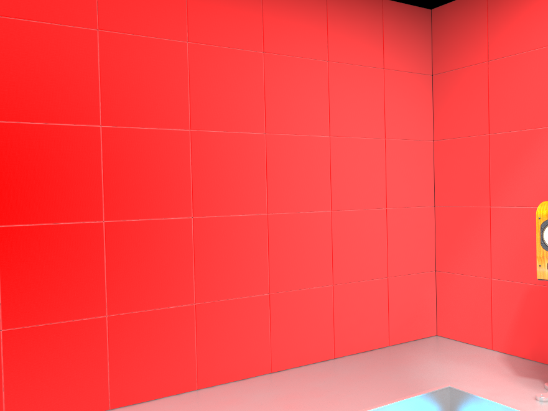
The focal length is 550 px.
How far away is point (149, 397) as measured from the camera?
304 centimetres

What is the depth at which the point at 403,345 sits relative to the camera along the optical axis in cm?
400

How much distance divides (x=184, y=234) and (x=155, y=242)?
0.17 m

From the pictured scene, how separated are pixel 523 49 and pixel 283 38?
155cm

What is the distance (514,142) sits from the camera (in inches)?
143

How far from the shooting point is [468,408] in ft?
9.97

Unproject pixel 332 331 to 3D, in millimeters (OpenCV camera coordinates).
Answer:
(394, 850, 3705)

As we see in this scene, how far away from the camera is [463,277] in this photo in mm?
4009

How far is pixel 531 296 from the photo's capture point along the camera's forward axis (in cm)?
355

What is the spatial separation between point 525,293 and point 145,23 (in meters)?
2.88

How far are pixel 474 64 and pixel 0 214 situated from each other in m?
3.15

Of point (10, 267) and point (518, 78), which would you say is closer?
point (10, 267)

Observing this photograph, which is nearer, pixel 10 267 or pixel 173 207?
pixel 10 267

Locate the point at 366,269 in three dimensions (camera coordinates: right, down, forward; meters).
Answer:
(0.65, 0.45, 3.86)

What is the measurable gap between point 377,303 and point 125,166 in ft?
6.64

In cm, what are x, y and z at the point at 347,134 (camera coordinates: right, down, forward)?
(50, -48, 376)

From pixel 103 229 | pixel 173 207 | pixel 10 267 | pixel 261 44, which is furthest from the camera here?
pixel 261 44

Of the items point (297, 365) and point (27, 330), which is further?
point (297, 365)

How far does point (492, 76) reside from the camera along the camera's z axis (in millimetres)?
3744

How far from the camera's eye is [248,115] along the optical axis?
3359 millimetres

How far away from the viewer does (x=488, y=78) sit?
149 inches

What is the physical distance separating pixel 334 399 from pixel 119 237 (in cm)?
145

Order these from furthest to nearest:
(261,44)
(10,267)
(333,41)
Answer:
1. (333,41)
2. (261,44)
3. (10,267)
